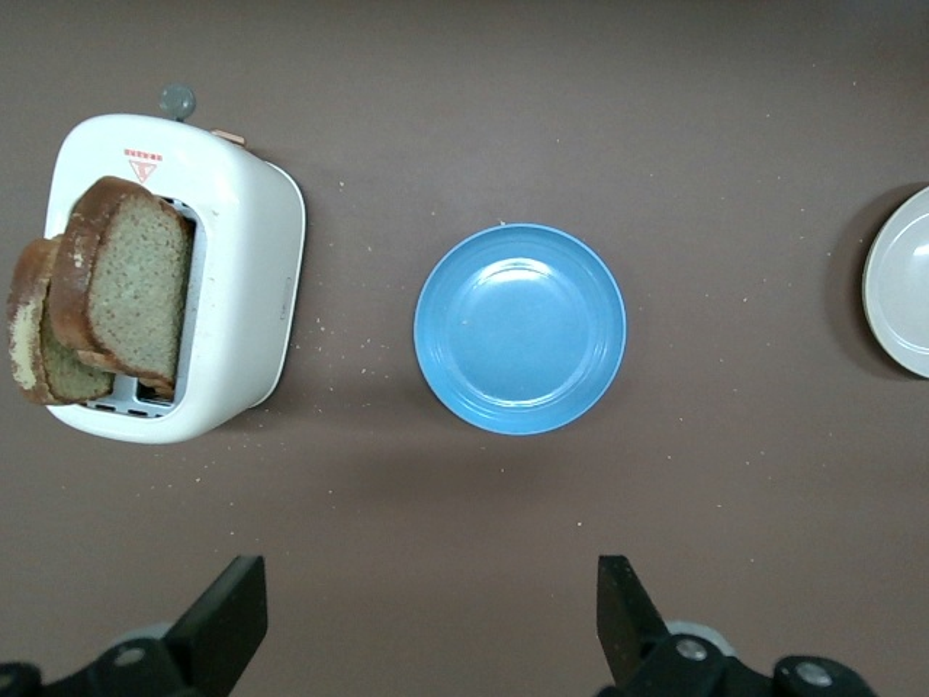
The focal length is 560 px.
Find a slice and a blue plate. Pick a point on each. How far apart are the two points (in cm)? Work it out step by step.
Slice: at (50, 373), depth ≈ 32.0 cm
Blue plate: at (520, 312), depth ≈ 53.9 cm
Offset in the image plane ≈ 29.4 cm
Depth offset = 53.9 - 32.0 = 21.9 cm
Straight-line distance = √(offset in the image plane² + depth offset²) = √(29.4² + 21.9²) = 36.7 cm
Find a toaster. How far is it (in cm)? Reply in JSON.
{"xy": [243, 206], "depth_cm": 37.9}
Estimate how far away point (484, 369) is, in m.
0.545
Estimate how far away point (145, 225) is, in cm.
33.0
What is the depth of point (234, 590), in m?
0.131
